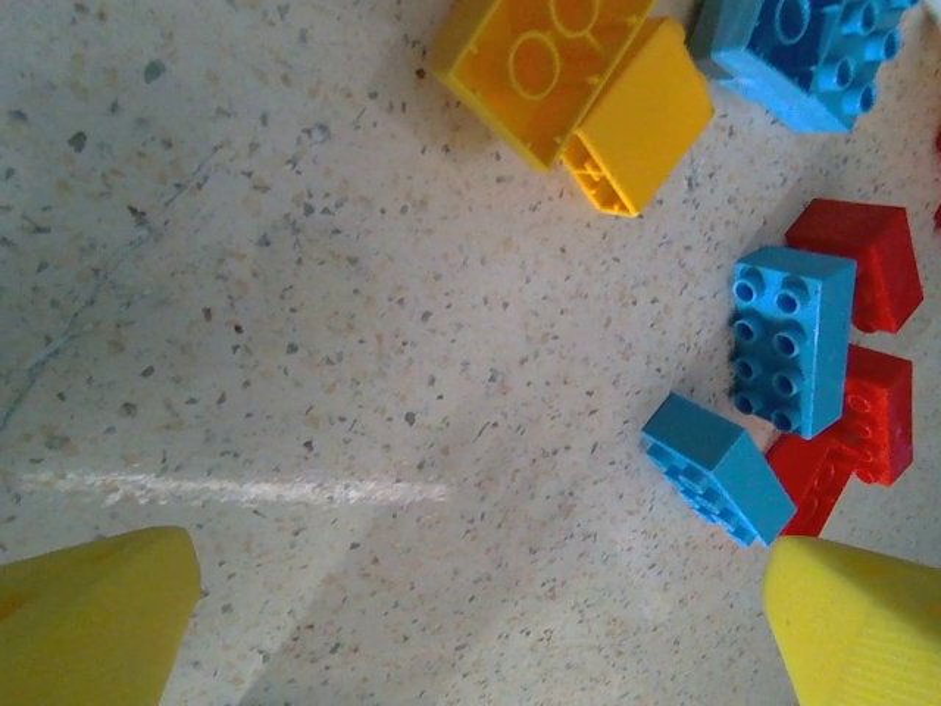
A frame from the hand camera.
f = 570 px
Question: If a robot used the blue brick at pixel (802, 58)'s position as its estimate of where the yellow lego at pixel (652, 111) is, which way would that estimate be off in the image, right or left?
Answer: Right

Question: Which side of the yellow lego at pixel (652, 111) is the inner side, facing the blue brick at pixel (802, 58), in the image, left or right?
Answer: Right

Question: Sliding the blue lego at pixel (703, 452) straight sideways out of the frame, which way is the shorter trip, right or left?
Answer: Right

Question: Suppose the robot wants the blue lego at pixel (703, 452) dead centre in its view. Should it rotate the camera left or right?
Answer: Right

